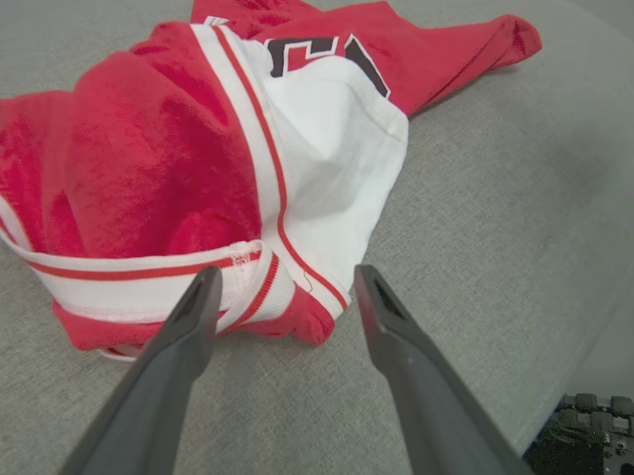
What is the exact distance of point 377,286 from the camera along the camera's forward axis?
9.6 centimetres

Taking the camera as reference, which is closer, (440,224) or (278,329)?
(278,329)

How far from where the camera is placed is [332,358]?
0.515 ft

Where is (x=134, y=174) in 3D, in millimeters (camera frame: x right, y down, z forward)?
(-62, -21, 111)

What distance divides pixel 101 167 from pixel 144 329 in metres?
0.06

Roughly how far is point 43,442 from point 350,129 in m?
0.19

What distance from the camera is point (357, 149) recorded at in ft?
0.60

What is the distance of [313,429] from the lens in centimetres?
14.4

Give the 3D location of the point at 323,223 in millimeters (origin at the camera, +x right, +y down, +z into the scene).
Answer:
(3, -7, 177)

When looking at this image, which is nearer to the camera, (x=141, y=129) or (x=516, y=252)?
(x=141, y=129)

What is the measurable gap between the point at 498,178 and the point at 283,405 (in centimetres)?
19.8

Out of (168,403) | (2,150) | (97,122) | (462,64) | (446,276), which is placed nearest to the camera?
(168,403)

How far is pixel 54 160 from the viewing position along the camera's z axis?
121 mm

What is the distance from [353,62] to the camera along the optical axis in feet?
0.62

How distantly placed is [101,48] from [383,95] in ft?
0.69

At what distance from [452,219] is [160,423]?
0.624ft

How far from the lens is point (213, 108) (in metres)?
0.12

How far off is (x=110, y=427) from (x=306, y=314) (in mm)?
98

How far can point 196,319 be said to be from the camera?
78 mm

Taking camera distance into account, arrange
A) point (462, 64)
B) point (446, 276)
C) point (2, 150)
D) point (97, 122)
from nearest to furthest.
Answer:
point (97, 122)
point (2, 150)
point (446, 276)
point (462, 64)

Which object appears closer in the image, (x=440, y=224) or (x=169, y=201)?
(x=169, y=201)

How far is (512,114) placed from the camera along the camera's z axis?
267mm

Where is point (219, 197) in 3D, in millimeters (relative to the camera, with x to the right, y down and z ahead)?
(-39, -16, 130)
